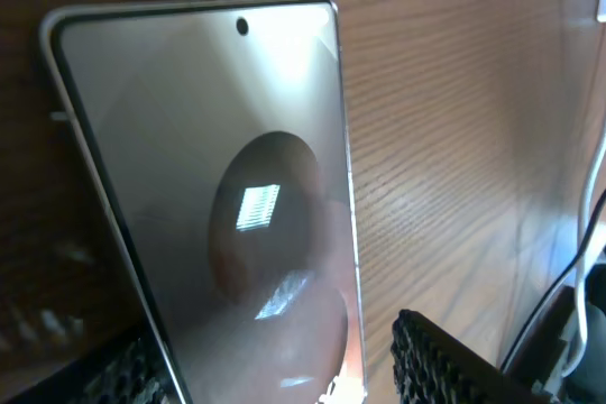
Estimate the sideways and vertical offset of the phone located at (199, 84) from the gripper's line of sight. I need it in cm.
Answer:
Left: 1.8 centimeters, up: 6.0 centimeters.
What's the remaining forward stroke to the phone (cm)?
Answer:
1.5 centimeters.
